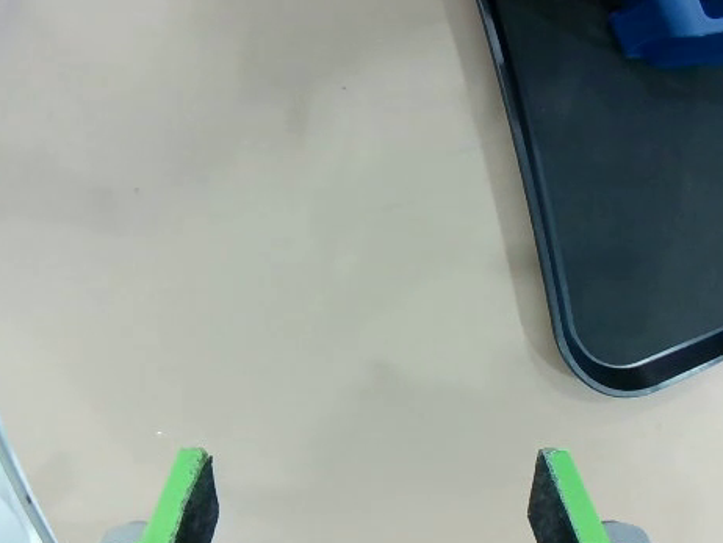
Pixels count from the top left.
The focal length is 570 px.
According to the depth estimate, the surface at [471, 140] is 28.4 cm from the camera.
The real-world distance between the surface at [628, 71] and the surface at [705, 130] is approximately 6.6 cm.
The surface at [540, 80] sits 27.9 cm from the camera.
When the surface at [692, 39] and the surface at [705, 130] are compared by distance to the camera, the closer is the surface at [692, 39].
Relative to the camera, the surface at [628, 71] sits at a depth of 28.4 cm.
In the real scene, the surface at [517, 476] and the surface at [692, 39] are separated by 25.8 cm, point to point.
